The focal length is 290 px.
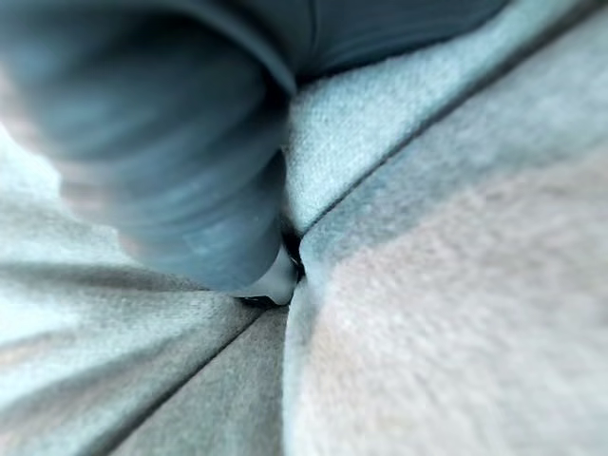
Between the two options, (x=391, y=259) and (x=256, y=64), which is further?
(x=391, y=259)

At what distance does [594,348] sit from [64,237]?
0.096m

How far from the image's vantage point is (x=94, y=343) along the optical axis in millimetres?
71

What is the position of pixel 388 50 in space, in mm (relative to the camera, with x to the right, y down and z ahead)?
(16, -34, 51)

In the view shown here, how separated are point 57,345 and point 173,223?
4.6 centimetres

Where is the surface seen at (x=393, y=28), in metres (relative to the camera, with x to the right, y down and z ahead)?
(0.015, -0.034, 0.046)

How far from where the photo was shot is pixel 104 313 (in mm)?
73

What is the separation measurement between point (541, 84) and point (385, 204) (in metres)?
0.033

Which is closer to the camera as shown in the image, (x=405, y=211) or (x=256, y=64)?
(x=256, y=64)

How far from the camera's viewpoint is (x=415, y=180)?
6.1cm

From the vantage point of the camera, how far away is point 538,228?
0.039 m

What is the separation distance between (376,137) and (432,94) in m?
0.013

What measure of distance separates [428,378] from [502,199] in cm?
3.1

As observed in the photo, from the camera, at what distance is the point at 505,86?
5.0 cm

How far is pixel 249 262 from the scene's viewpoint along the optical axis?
65 millimetres

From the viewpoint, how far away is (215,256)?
0.206 ft

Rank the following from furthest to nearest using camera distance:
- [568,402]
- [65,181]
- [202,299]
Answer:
[202,299], [65,181], [568,402]

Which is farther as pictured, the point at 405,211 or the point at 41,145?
the point at 405,211

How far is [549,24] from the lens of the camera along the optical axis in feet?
0.143

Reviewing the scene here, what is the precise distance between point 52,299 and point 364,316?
7.4 centimetres

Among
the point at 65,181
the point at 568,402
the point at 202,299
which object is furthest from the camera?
the point at 202,299

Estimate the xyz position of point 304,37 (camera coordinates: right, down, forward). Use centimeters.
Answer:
(0.1, -2.9, 4.1)

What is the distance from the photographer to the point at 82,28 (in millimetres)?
29
